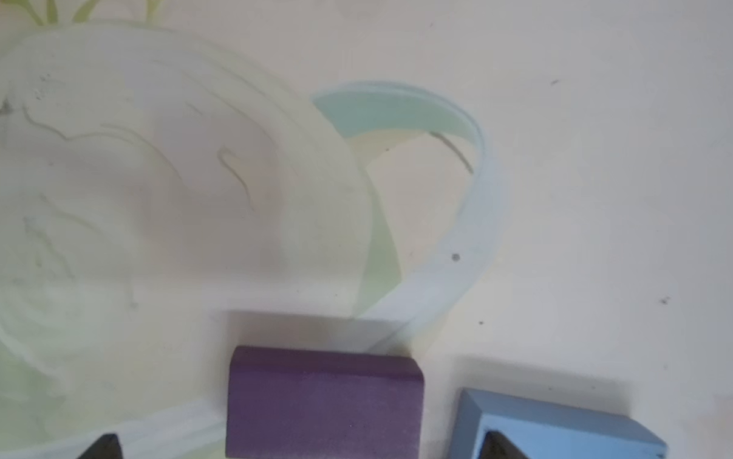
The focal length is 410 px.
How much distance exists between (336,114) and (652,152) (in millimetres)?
106

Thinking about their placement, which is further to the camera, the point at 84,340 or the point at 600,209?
the point at 600,209

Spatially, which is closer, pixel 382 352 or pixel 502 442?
pixel 502 442

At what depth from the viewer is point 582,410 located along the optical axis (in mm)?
155

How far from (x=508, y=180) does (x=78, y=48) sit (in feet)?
0.47

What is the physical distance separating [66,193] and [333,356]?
101 millimetres

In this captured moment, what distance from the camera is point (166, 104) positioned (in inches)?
4.83

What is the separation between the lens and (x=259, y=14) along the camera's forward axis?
0.12 meters

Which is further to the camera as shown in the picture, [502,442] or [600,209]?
[600,209]

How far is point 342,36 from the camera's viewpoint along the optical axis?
130 mm

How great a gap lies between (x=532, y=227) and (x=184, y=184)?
116 mm

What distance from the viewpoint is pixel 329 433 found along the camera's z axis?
12.8cm

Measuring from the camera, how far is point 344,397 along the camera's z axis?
12.8cm

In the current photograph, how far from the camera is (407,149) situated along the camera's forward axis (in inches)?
5.40

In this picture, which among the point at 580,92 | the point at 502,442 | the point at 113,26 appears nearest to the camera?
the point at 502,442

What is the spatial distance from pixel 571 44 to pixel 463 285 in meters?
0.08

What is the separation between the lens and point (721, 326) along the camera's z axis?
16.2 centimetres

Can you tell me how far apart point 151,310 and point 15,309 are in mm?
45

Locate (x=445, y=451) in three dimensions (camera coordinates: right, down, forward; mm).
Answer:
(27, 74, 151)

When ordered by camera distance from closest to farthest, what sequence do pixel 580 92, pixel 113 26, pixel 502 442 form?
pixel 502 442 → pixel 113 26 → pixel 580 92

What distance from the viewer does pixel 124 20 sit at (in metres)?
0.12

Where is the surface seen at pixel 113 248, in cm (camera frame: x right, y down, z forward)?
(-8.4, 0.6, 12.4)

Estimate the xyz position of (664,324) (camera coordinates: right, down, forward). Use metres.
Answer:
(0.100, 0.031, 0.158)
